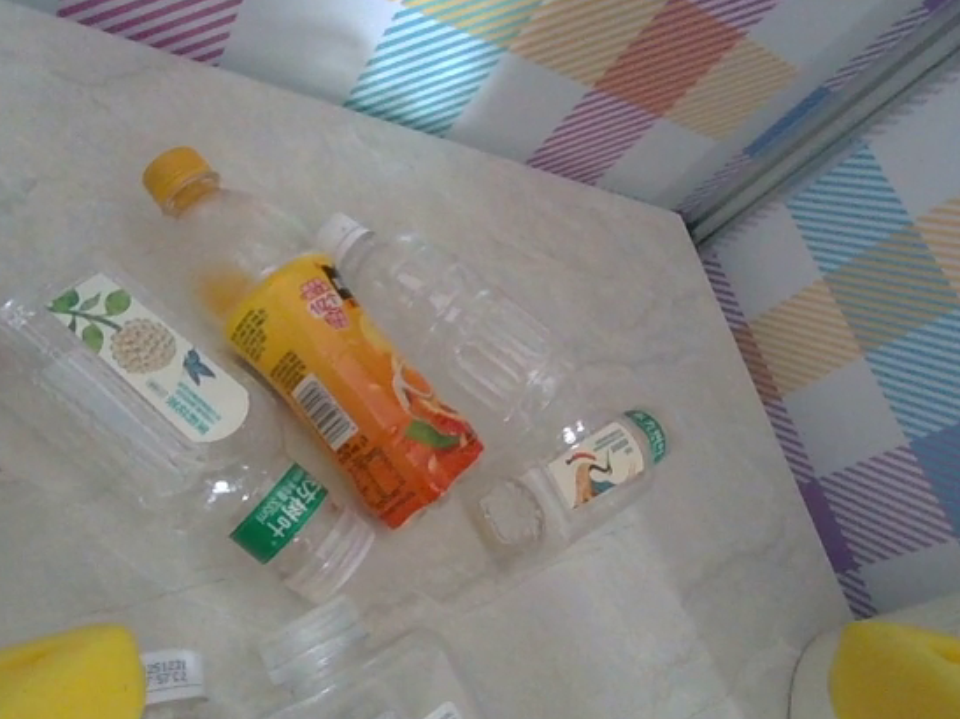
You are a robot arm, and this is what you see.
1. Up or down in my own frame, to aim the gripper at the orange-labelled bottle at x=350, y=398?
Down.
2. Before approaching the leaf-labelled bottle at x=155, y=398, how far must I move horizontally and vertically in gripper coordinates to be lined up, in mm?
Left: 117 millimetres / down: 35 millimetres.
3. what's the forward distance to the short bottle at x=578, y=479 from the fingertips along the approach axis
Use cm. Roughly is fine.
23 centimetres.
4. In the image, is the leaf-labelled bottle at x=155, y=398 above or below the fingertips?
Above.
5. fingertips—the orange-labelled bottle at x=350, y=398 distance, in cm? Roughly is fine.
22 centimetres.
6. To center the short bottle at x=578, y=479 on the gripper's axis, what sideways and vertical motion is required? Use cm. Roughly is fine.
Right: 5 centimetres / down: 12 centimetres.
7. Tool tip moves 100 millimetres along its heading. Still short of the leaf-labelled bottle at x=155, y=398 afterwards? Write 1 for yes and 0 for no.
1
